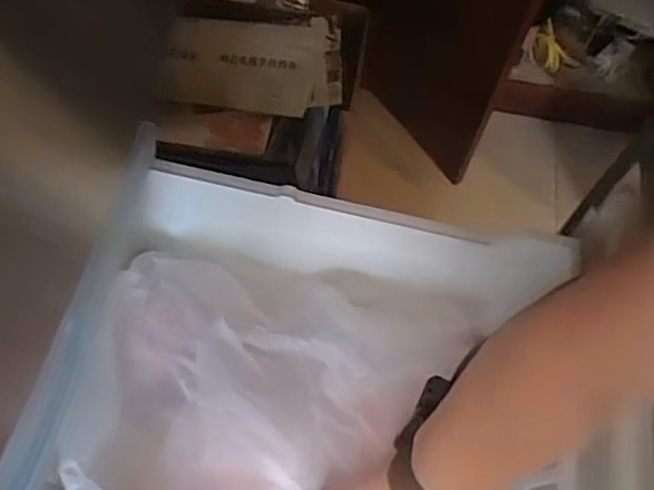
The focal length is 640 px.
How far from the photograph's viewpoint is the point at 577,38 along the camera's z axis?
1.34 meters

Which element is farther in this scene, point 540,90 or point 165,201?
point 540,90

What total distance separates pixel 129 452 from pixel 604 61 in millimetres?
1262

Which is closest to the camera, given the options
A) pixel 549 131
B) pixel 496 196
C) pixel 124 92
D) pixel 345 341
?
pixel 345 341

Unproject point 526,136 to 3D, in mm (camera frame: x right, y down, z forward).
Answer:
(457, -249, 1471)

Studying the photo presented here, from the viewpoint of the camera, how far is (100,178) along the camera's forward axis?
25.43 inches

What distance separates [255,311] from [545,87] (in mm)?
1130

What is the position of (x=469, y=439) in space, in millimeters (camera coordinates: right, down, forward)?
(84, 114, 379)

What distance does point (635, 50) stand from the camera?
4.352ft

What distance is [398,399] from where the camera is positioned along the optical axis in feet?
1.54

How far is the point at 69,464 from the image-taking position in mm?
421

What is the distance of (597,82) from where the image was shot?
137.1 centimetres

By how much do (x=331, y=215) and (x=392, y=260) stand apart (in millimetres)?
60

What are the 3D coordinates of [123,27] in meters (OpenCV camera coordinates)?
(-0.233, -0.249, 0.718)

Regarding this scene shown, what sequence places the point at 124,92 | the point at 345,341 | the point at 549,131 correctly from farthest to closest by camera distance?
1. the point at 549,131
2. the point at 124,92
3. the point at 345,341

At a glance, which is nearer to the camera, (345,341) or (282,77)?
(345,341)

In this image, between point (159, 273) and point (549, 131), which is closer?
point (159, 273)

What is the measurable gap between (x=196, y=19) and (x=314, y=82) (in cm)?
16.6

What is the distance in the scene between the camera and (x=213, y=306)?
0.47 m

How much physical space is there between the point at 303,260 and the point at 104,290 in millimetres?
155

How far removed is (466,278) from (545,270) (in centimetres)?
5.7

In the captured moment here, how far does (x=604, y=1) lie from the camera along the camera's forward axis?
1.31 meters

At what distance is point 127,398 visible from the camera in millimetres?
481
